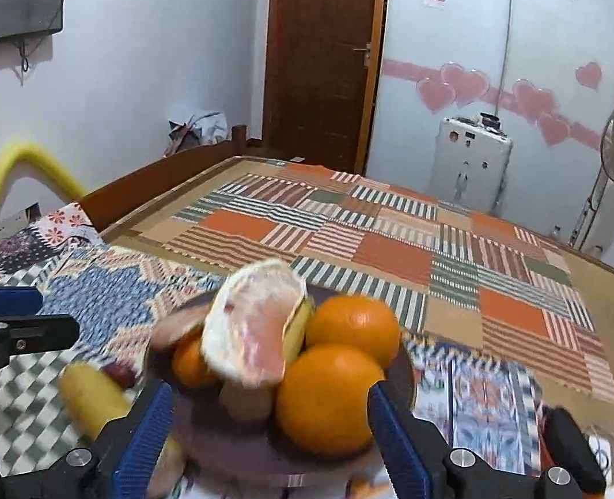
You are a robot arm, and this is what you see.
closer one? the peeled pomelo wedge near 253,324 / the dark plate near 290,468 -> Pretty sure it's the dark plate.
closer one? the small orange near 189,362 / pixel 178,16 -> Pretty sure it's the small orange near 189,362.
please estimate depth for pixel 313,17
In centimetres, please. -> About 228.2cm.
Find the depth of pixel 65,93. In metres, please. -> I'd say 1.095m.
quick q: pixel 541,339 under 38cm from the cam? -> Nope
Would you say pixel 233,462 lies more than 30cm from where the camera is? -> Nope
